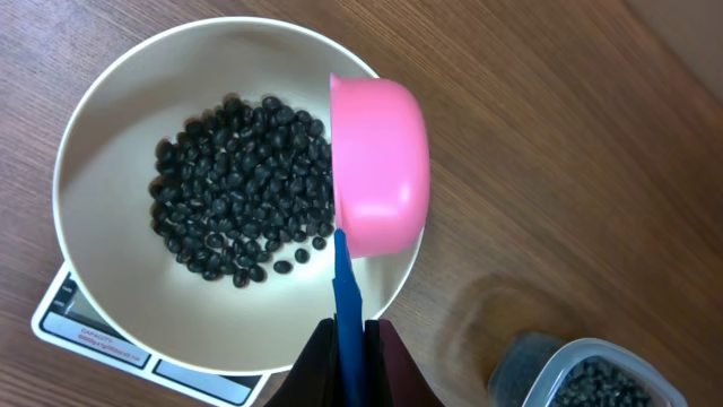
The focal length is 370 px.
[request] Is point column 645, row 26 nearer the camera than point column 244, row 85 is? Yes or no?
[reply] No.
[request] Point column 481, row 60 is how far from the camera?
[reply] The camera is 12 in from point column 481, row 60.
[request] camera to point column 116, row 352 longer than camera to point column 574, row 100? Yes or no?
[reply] No.
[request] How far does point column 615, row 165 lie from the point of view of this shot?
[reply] Approximately 14 in.
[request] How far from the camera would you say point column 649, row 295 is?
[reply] 15 in or so.
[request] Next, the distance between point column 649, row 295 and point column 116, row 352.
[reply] ~19 in
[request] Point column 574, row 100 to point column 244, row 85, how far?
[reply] About 12 in apart.
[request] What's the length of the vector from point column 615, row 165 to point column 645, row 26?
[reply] Roughly 5 in.
